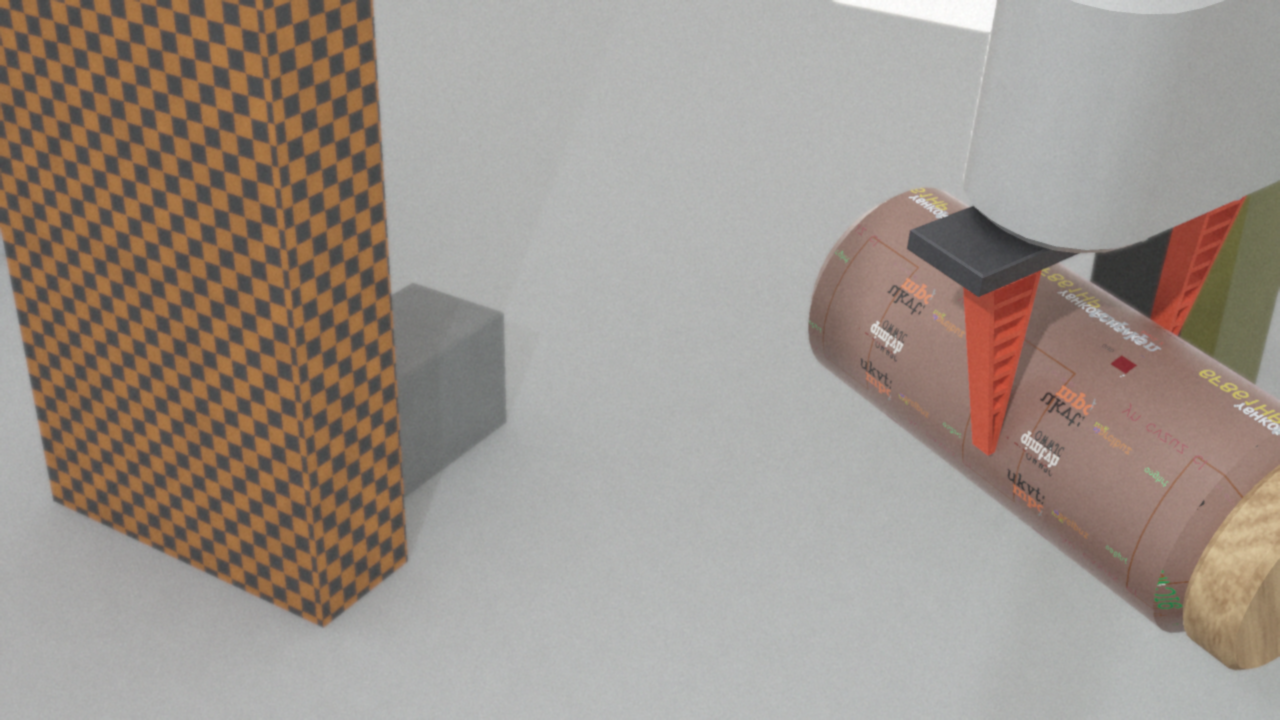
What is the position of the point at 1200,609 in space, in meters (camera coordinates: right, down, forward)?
(0.130, 0.058, 0.373)

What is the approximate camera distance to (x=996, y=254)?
1.167 feet

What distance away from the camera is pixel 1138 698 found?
2.035 meters

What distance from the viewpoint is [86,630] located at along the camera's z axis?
2105mm

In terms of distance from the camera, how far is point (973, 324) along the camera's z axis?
0.380 metres

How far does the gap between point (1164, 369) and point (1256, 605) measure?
0.061 metres

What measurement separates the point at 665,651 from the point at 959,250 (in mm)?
1784

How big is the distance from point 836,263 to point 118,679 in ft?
5.846

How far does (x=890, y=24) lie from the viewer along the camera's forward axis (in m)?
4.380

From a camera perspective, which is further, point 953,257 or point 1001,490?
point 1001,490

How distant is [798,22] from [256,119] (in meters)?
2.817

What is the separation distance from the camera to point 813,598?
219.6 cm

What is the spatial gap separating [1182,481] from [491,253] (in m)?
2.769

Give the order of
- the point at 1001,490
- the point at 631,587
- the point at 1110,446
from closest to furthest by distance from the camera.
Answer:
the point at 1110,446, the point at 1001,490, the point at 631,587

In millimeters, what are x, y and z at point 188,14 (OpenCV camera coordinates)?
(-496, -379, 1763)

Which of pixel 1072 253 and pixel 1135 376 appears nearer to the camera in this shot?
pixel 1072 253

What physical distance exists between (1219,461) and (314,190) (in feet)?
5.184

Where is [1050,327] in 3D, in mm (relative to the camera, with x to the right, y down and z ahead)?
(104, -8, 408)

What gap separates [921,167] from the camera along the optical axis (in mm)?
3517

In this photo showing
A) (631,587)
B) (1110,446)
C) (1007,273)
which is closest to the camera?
(1007,273)

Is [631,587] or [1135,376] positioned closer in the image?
[1135,376]

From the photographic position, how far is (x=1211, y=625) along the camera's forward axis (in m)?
0.372

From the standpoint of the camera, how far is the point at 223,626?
2.118 m
